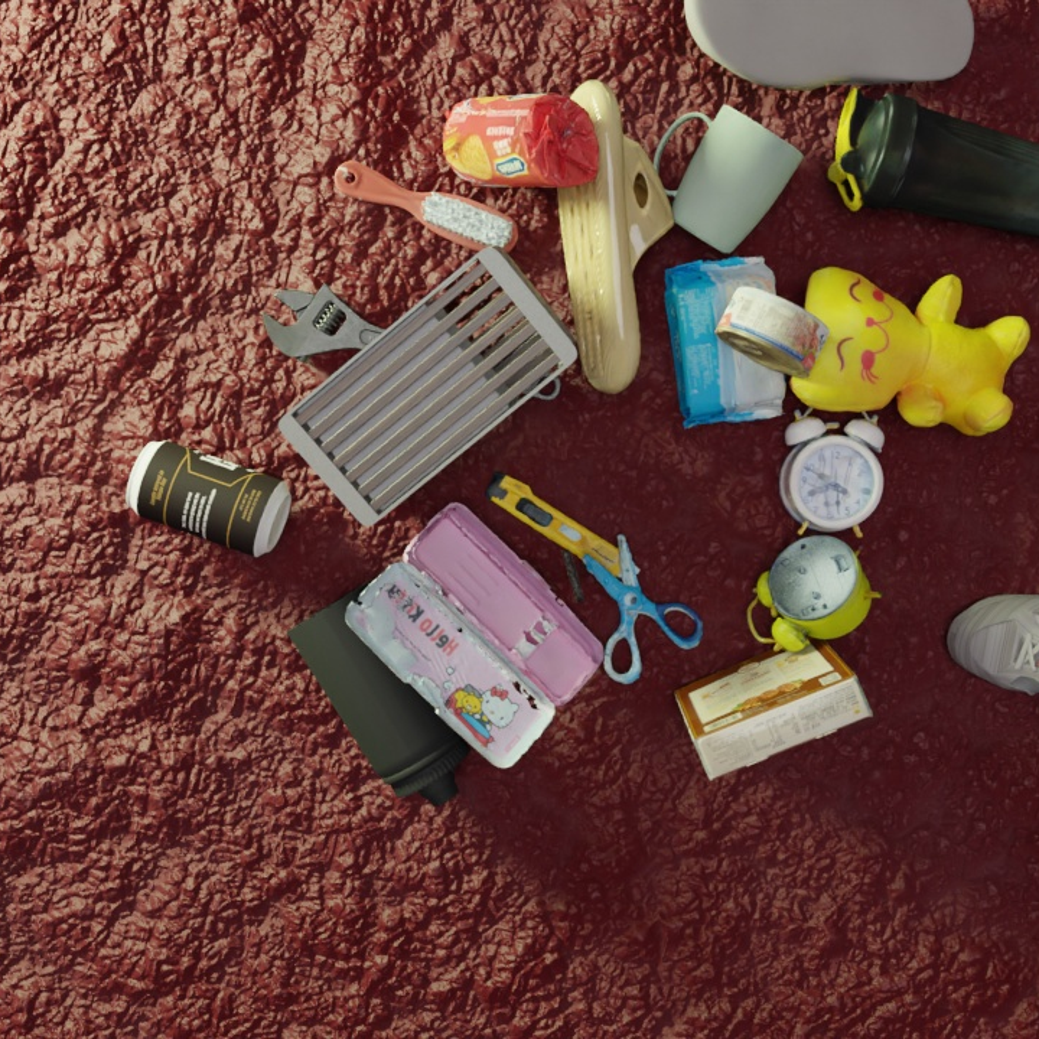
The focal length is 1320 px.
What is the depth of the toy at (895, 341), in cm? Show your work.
Edges: (804, 306), (1028, 344)
Physical span parallel to the image plane ≈ 19.7 cm
Apparent span = √((1028 − 804)² + (344 − 306)²) = 227 px
Depth = focal length × physical span / apparent span = 1320 × 19.7 / 227 = 114.6 cm
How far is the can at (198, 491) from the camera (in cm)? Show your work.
Edges: (130, 472), (285, 523)
Physical span parallel to the image plane ≈ 14.5 cm
Apparent span = √((285 − 130)² + (523 − 472)²) = 163 px
Depth = focal length × physical span / apparent span = 1320 × 14.5 / 163 = 117.4 cm
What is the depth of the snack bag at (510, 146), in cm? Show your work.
Edges: (441, 143), (598, 143)
Physical span parallel to the image plane ≈ 13.0 cm
Apparent span = 598 − 441 = 157 px
Depth = focal length × physical span / apparent span = 1320 × 13.0 / 157 = 109.3 cm
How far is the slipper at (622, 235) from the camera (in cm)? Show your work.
Edges: (585, 80), (626, 387)
Physical span parallel to the image plane ≈ 26.7 cm
Apparent span = √((626 − 585)² + (387 − 80)²) = 310 px
Depth = focal length × physical span / apparent span = 1320 × 26.7 / 310 = 113.7 cm
